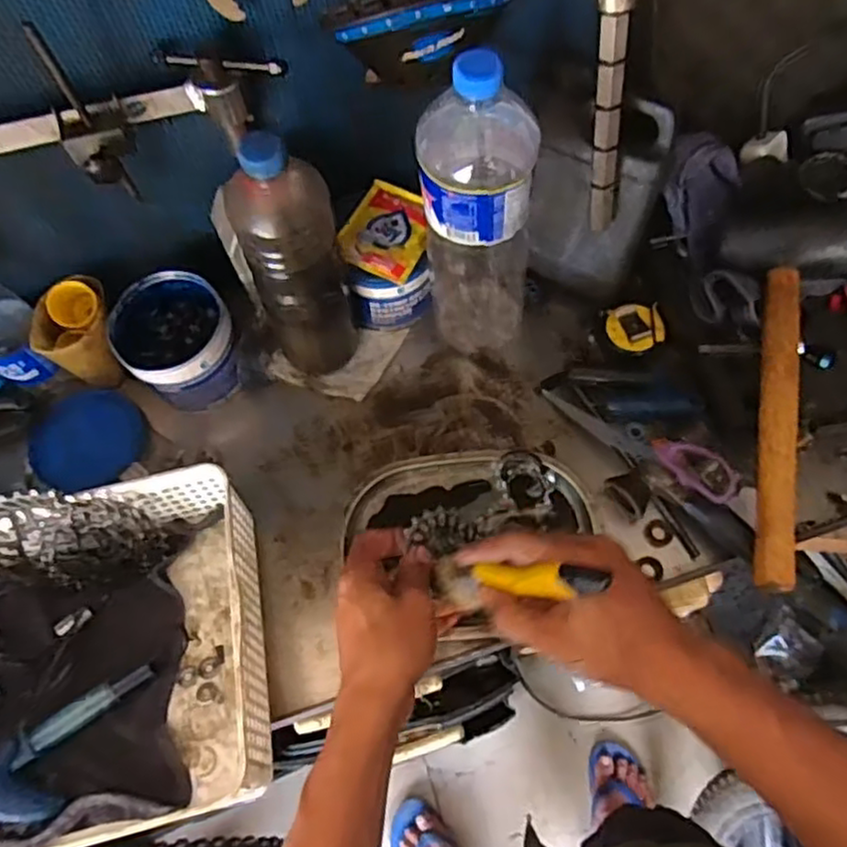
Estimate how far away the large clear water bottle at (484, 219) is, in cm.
56.6
